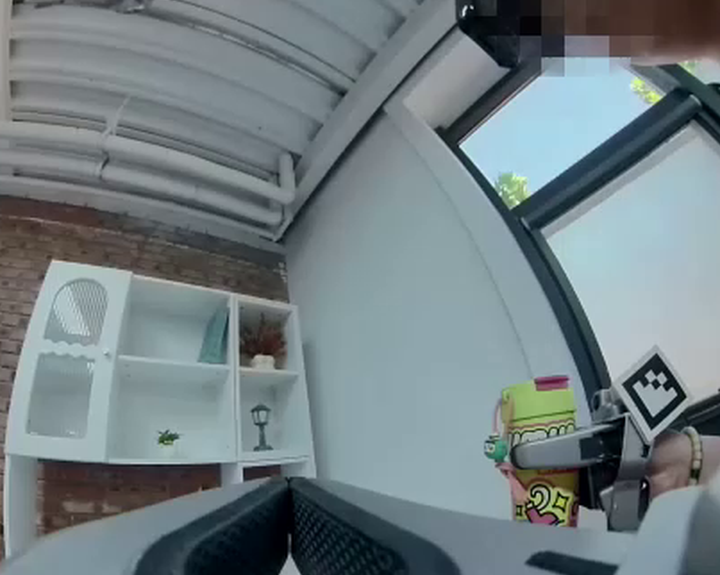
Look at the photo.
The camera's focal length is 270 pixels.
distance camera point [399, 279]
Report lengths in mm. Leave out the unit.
1071
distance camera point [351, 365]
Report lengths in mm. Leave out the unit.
1128
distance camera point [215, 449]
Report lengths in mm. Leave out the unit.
819
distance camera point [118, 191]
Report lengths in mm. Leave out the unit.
1054
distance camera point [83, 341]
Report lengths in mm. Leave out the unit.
524
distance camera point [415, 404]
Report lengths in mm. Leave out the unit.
859
